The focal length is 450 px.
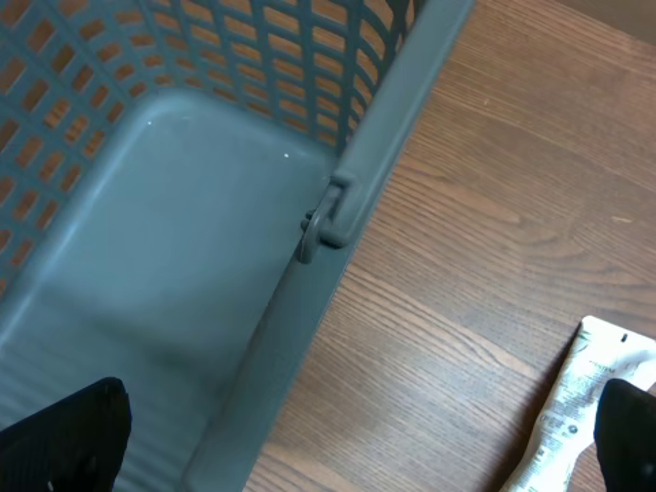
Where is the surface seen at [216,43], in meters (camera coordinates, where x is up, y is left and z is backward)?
(0.159, 0.086, -0.353)

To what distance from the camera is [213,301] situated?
39.0cm

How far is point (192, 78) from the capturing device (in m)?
0.414

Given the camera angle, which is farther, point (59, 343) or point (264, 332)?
point (59, 343)

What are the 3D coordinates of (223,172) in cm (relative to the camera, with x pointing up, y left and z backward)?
(6.8, 9.6, -42.0)

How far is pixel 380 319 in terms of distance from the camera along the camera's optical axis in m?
0.402

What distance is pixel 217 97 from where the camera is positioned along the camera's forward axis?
0.422 meters

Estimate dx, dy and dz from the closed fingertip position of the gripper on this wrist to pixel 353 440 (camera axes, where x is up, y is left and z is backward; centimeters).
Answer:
(-13.2, -1.6, -28.2)

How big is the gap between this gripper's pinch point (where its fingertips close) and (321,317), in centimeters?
4.3

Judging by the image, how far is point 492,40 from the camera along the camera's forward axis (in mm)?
475

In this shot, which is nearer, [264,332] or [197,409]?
[264,332]

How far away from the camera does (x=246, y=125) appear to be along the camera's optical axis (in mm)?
428

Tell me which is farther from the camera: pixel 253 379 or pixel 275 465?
pixel 275 465

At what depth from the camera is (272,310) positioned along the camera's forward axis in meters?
0.134

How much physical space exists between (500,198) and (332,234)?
1.111 feet

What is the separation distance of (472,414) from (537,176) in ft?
0.780

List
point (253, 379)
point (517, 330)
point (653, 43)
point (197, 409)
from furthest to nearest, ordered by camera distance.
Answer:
point (653, 43), point (517, 330), point (197, 409), point (253, 379)

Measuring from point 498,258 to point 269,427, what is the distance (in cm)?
33.7

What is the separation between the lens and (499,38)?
47.4 cm

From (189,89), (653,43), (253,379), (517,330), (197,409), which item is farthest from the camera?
(653,43)

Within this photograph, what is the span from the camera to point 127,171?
0.423m

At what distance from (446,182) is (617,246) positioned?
0.175 metres

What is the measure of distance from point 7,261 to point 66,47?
176 mm

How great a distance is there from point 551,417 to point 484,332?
86 mm

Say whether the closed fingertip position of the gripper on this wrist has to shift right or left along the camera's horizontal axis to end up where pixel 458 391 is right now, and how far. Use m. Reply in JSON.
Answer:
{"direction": "right", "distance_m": 0.109}

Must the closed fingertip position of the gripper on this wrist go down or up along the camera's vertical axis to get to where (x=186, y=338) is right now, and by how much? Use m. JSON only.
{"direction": "down", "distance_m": 0.044}

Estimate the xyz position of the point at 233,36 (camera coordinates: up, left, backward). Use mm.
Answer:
(156, 70, -334)
